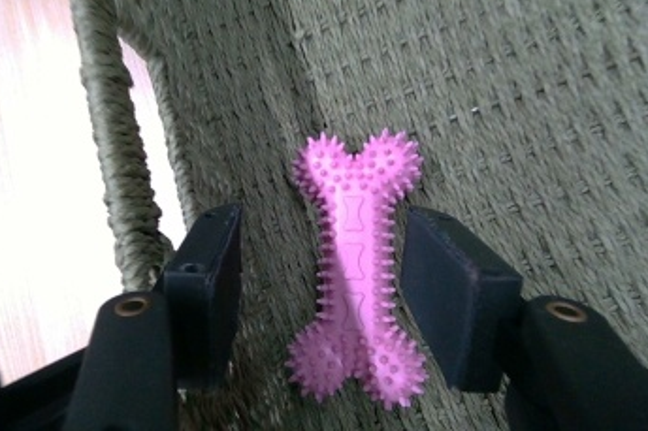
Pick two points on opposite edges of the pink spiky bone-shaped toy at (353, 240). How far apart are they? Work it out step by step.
Physical size ≈ 9.5 cm
Endpoints: (351, 154), (357, 380)
Apparent size = √((357 − 351)² + (380 − 154)²) = 226 px
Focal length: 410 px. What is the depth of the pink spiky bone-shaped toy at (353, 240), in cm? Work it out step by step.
Distance = focal length × physical size ÷ apparent size = 410 × 9.5 ÷ 226 = 17.2 cm
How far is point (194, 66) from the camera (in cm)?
22.5
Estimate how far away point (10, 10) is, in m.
0.280
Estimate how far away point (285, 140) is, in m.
0.218
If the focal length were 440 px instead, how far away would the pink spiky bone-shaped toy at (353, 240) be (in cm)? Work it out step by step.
Distance = focal length × physical size ÷ apparent size = 440 × 9.5 ÷ 226 = 18.5 cm
